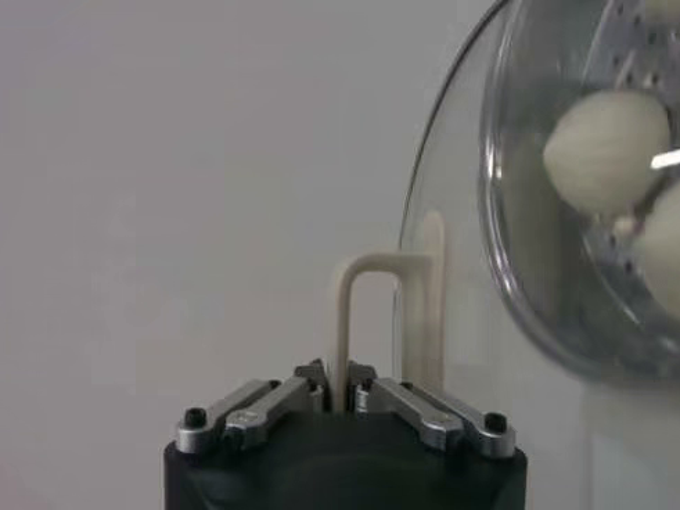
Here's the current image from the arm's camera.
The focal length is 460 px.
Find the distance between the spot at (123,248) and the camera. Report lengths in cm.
51.8 cm
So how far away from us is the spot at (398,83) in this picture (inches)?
22.3 in
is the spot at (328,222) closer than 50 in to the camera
yes
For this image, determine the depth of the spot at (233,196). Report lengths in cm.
53.5 cm
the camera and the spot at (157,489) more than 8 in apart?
yes
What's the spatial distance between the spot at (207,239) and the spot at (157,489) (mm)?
287 mm
